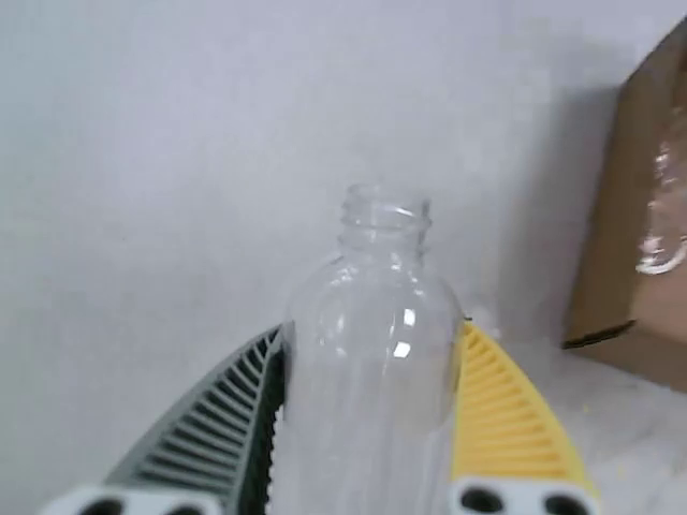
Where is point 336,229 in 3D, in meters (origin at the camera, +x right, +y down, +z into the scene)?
(-0.004, -0.015, 0.228)

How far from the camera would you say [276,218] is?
22.8 centimetres

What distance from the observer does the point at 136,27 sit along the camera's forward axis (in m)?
0.25

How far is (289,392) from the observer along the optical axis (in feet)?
0.38

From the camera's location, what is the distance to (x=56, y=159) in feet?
0.76

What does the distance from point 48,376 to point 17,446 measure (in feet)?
0.10

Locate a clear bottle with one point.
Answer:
(371,321)

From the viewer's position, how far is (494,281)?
0.23 metres

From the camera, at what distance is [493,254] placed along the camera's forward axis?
0.23 m

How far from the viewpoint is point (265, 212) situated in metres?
0.23

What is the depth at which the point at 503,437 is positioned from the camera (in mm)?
93

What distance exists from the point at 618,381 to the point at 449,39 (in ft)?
0.63

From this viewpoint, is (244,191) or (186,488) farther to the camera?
(244,191)

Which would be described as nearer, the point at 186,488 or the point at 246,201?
the point at 186,488

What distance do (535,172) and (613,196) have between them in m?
0.04

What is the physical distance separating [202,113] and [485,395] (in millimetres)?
198

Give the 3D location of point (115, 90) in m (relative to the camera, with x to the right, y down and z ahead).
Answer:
(-0.114, -0.085, 0.242)
